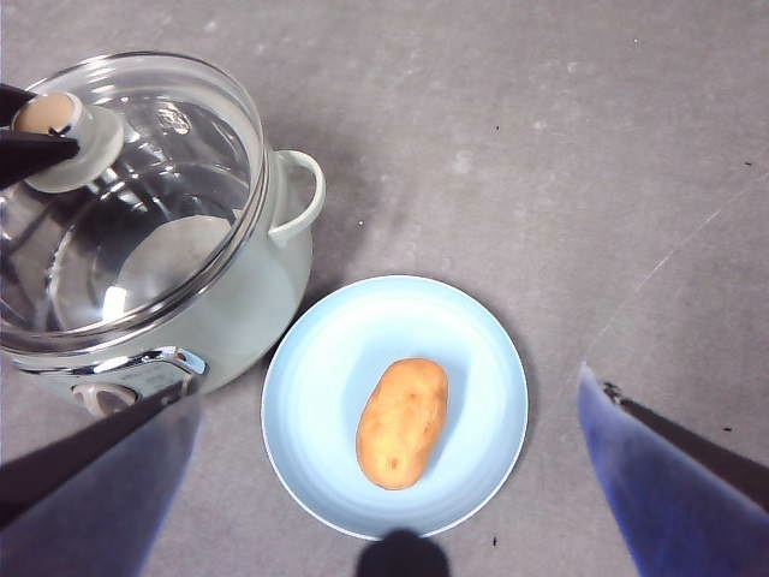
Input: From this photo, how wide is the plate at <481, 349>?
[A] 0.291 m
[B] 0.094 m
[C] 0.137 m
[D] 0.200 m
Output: [D] 0.200 m
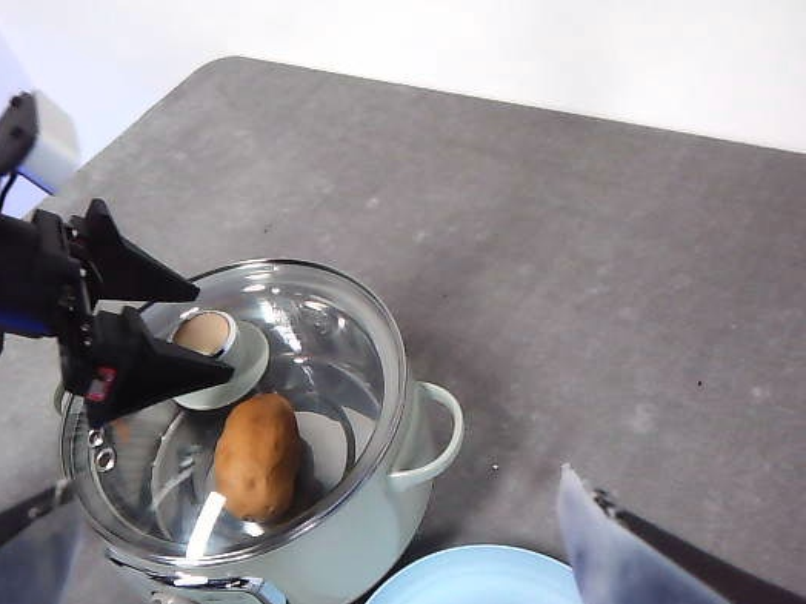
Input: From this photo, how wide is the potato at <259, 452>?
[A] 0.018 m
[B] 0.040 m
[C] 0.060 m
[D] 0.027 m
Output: [C] 0.060 m
